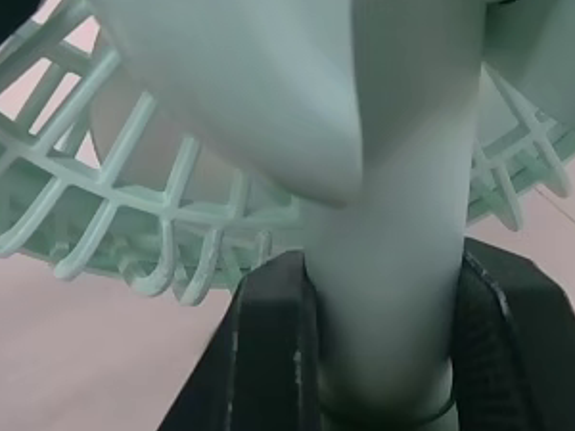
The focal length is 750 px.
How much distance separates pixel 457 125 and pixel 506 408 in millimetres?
25

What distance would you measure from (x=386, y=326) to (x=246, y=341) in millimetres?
18

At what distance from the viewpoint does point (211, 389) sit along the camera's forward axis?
0.07m

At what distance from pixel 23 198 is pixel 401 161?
4.9 cm

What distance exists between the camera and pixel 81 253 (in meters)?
0.10

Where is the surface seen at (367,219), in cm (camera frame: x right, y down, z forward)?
(0.8, 0.0, 7.3)

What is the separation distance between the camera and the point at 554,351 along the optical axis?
0.214 ft

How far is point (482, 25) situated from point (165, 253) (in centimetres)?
5.3

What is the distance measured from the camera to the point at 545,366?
0.210ft

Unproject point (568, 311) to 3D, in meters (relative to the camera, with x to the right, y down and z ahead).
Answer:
(0.026, 0.009, 0.069)

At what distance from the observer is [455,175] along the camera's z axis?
0.07 m

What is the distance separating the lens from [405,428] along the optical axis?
0.09 meters

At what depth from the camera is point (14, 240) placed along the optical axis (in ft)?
0.30

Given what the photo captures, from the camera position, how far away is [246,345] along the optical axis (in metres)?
0.07

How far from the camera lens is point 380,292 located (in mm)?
78

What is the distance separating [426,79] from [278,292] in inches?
1.03

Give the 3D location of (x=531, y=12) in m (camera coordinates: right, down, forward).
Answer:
(0.020, -0.017, 0.061)
